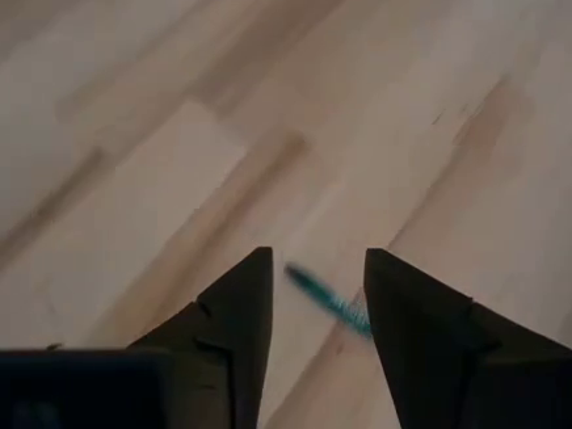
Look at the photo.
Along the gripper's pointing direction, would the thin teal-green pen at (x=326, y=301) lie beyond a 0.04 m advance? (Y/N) Y
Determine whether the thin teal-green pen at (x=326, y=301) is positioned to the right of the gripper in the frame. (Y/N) Y
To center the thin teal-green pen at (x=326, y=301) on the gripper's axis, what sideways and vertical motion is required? right 0.010 m, then down 0.072 m
